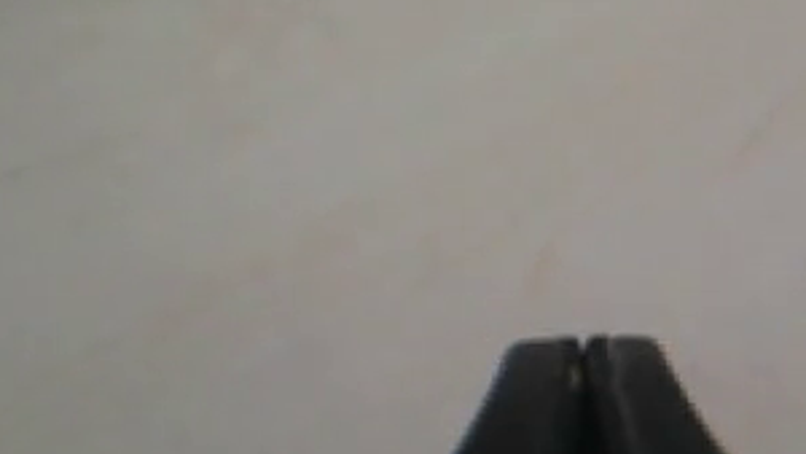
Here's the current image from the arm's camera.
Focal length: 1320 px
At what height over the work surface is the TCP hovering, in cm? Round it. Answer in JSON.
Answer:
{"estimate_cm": 10}
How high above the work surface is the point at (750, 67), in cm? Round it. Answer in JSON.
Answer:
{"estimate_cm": 0}
